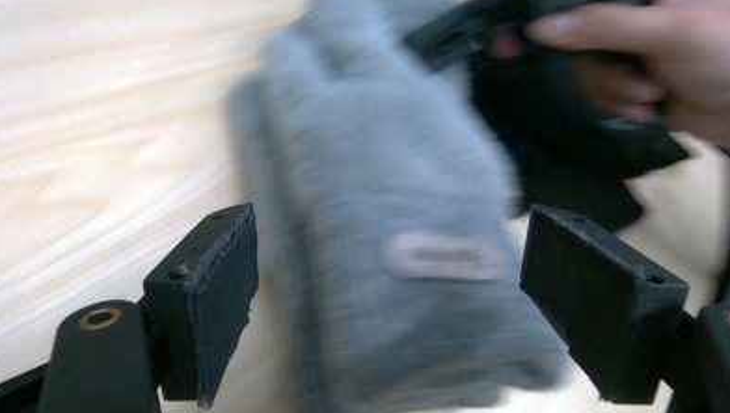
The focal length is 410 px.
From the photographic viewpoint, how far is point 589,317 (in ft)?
0.263

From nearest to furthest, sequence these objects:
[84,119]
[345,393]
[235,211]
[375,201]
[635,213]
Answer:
[235,211], [345,393], [375,201], [84,119], [635,213]

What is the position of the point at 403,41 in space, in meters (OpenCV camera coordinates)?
(0.019, -0.082, 0.201)

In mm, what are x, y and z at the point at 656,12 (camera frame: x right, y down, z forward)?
(131, -88, 183)

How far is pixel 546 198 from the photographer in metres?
0.242

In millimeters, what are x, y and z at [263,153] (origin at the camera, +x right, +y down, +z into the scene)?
(-50, -26, 199)

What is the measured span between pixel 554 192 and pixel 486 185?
103mm

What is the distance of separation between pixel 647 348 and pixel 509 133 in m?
0.217

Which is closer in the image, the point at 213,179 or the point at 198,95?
the point at 213,179

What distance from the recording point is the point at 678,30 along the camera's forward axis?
0.182 metres

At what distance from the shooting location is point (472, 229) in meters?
0.157

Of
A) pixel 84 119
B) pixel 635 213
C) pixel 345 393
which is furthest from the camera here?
pixel 635 213

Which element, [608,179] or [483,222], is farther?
[608,179]

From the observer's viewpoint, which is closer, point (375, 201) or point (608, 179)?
point (375, 201)

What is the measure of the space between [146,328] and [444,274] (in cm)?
10.6

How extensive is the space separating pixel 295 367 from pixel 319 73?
0.411 ft

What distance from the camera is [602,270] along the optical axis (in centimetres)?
7.7

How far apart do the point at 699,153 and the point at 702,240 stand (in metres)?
0.118

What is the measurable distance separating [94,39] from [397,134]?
0.165 m

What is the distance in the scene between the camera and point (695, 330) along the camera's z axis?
64mm

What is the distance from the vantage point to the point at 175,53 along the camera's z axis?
0.708 feet

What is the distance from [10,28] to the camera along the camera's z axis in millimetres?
188

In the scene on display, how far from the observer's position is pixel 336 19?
192 millimetres
